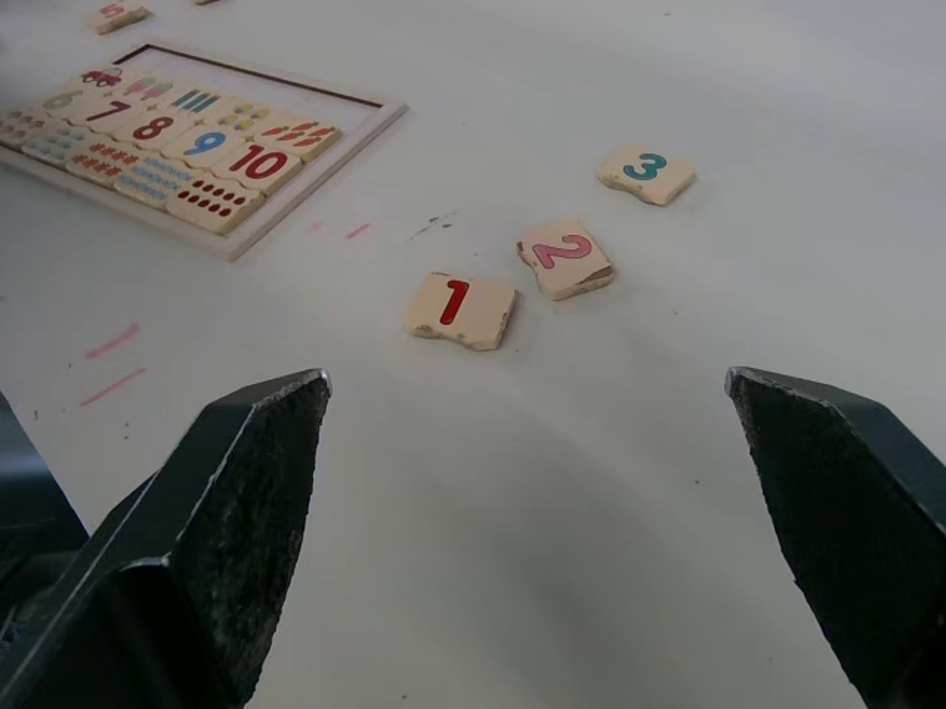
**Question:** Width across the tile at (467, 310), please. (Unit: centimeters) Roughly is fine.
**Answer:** 3 cm.

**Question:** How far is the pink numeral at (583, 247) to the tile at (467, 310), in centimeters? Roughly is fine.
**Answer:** 5 cm.

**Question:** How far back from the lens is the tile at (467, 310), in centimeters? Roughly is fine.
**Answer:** 21 cm.

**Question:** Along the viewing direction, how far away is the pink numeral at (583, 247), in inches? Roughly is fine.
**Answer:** 9 in.

